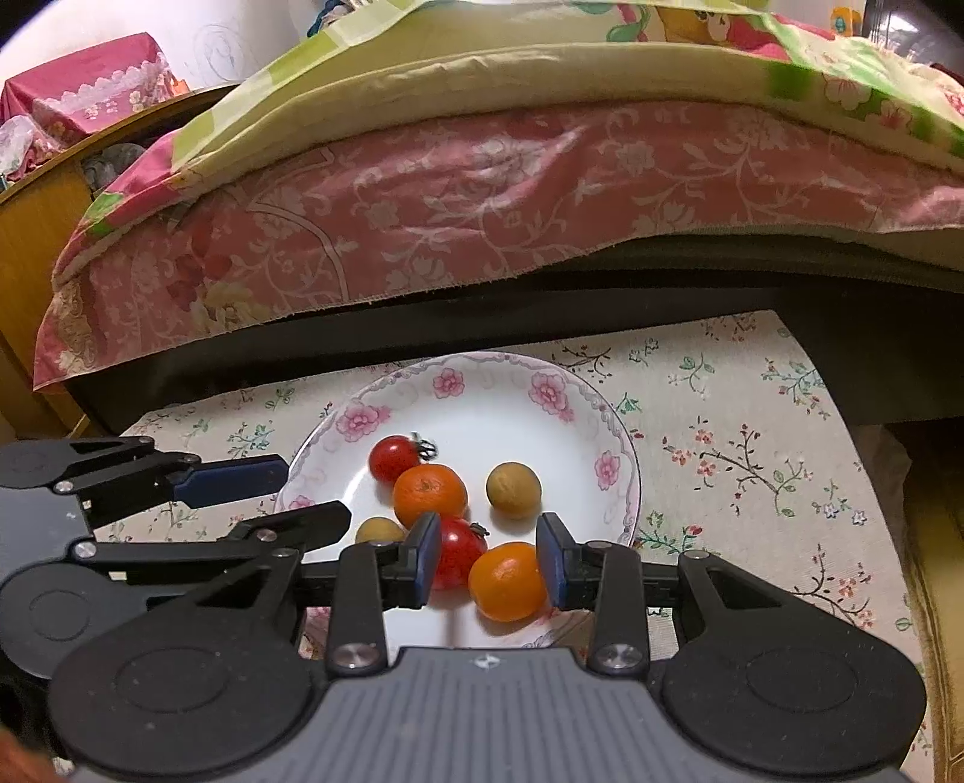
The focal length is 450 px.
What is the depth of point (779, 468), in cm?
20.4
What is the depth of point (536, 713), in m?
0.044
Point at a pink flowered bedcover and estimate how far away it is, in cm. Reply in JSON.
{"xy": [490, 197], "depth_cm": 24.4}
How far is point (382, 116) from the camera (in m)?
0.239
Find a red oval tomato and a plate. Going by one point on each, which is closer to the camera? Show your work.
Red oval tomato: pixel (393, 455), depth ≈ 22.9 cm
Plate: pixel (490, 409), depth ≈ 26.1 cm
Compare the depths: 22.9 < 26.1
Closer: red oval tomato
